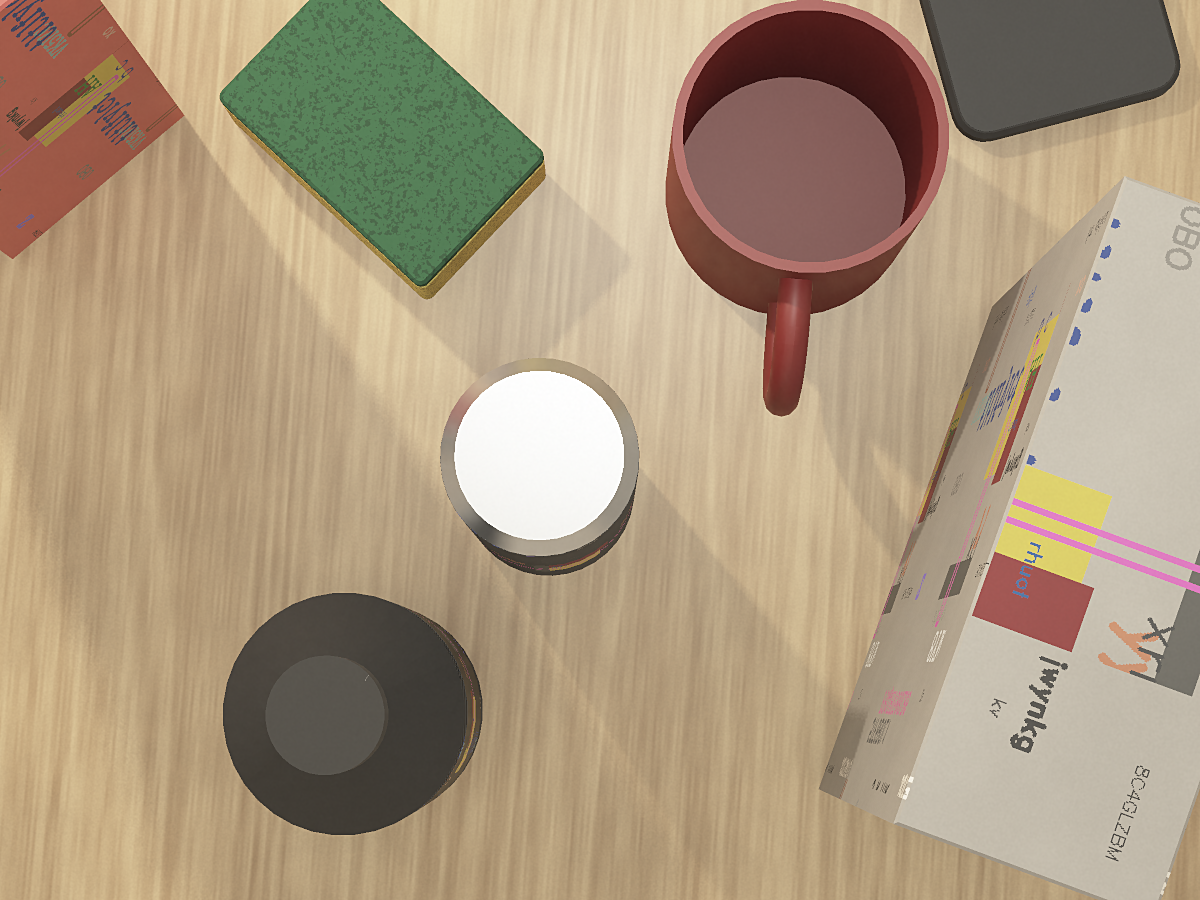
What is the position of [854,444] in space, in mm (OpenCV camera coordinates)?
(80, -2, 866)

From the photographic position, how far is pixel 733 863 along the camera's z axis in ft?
2.805

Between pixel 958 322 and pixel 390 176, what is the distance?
0.604 feet

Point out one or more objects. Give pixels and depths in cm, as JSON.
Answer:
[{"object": "bottle", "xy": [350, 713], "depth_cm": 69.6}, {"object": "sponge", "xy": [385, 137], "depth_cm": 84.0}]

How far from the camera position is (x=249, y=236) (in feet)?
2.861

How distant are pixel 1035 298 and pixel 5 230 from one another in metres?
0.313

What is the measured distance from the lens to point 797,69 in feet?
2.824

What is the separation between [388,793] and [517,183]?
0.674ft

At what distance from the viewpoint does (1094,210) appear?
684mm

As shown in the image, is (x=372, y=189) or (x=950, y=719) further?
(x=372, y=189)

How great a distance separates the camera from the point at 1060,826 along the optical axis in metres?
0.634

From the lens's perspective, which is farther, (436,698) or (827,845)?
(827,845)

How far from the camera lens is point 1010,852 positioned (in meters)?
0.633

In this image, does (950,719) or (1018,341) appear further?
(1018,341)

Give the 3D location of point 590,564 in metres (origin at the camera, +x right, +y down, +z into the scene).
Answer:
(-0.003, 0.035, 0.856)

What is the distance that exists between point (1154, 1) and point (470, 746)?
317mm

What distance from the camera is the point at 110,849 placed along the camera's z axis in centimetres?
85.6

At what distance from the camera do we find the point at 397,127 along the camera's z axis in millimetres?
840
